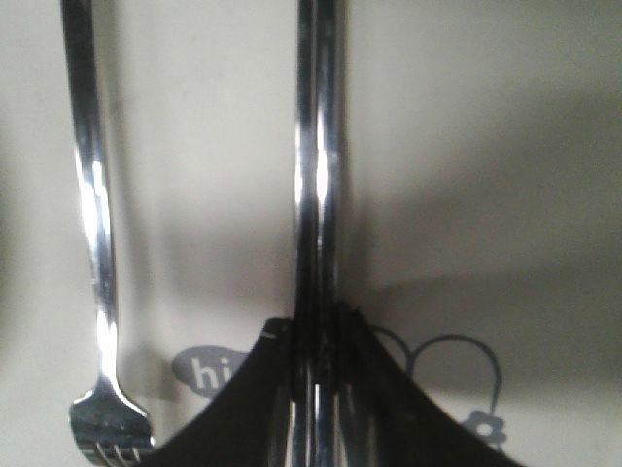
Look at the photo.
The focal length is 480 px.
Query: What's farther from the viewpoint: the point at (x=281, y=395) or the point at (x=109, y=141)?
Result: Looking at the point at (x=281, y=395) and the point at (x=109, y=141), the one further back is the point at (x=109, y=141).
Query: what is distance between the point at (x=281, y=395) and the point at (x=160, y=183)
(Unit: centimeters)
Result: The segment joining the point at (x=281, y=395) and the point at (x=160, y=183) has a length of 6.2 cm.
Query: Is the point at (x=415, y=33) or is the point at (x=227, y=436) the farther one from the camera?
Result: From the camera's viewpoint, the farther of the point at (x=415, y=33) and the point at (x=227, y=436) is the point at (x=415, y=33).
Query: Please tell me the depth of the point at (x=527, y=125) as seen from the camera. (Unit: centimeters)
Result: Seen from the camera, the point at (x=527, y=125) lies at a depth of 10.3 cm.
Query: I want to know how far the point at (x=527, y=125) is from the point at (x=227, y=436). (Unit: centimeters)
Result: The distance of the point at (x=527, y=125) from the point at (x=227, y=436) is about 8.5 cm.
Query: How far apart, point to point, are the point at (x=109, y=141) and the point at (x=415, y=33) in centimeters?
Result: In the real scene, the point at (x=109, y=141) and the point at (x=415, y=33) are separated by 7.6 cm, point to point.
